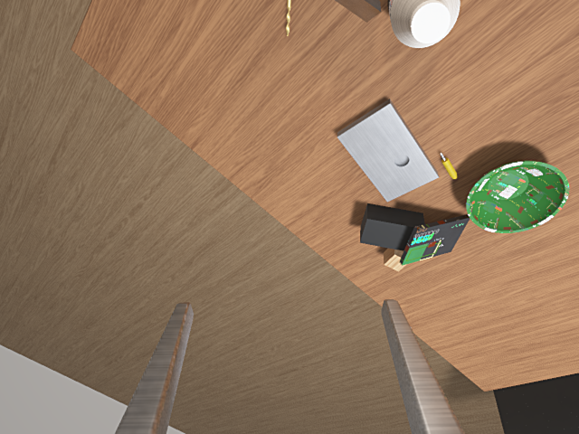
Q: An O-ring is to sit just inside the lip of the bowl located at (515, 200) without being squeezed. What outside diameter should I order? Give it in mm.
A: 117 mm
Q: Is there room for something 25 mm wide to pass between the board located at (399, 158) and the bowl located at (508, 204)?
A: yes
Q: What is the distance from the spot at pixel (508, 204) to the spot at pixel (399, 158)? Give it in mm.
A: 187 mm
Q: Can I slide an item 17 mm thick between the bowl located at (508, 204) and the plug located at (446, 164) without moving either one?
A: yes
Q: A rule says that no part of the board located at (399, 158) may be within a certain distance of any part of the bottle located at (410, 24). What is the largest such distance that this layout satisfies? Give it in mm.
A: 90 mm
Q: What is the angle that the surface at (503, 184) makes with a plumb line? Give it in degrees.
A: 90 degrees
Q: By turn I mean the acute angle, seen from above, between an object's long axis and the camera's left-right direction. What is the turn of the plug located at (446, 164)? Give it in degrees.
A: 51 degrees
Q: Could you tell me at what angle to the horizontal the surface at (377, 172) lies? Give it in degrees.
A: 0 degrees
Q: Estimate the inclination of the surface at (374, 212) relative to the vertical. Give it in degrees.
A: 0 degrees
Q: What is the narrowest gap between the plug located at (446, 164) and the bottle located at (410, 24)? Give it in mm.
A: 178 mm
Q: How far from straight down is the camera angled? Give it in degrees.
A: 41 degrees
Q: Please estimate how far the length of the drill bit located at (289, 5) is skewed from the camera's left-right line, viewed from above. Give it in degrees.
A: 87 degrees
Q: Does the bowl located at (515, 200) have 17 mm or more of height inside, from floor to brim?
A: yes
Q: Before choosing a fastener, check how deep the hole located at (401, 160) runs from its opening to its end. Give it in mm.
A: 6 mm
